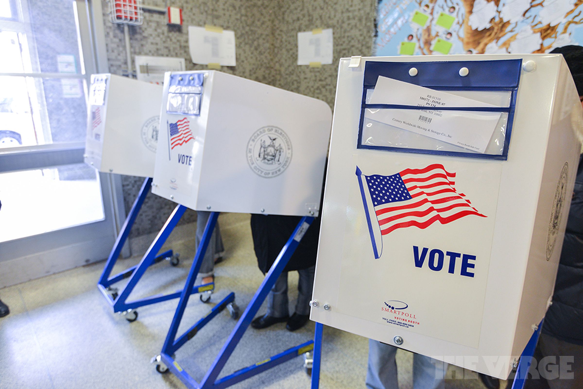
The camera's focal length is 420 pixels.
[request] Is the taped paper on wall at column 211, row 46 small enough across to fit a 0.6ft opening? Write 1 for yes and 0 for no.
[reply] 0
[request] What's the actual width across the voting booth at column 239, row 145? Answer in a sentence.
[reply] From the image, the width of the voting booth at column 239, row 145 is estimated at 1.9ft.
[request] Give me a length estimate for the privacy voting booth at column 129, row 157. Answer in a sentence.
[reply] The maximum extent of the privacy voting booth at column 129, row 157 is roughly 3.8ft.
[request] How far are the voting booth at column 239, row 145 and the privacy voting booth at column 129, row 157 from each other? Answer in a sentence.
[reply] The direct distance between the voting booth at column 239, row 145 and the privacy voting booth at column 129, row 157 works out to 2.8ft.
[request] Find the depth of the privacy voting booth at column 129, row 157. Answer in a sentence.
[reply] From the lens, the privacy voting booth at column 129, row 157 is about 6.6ft away.
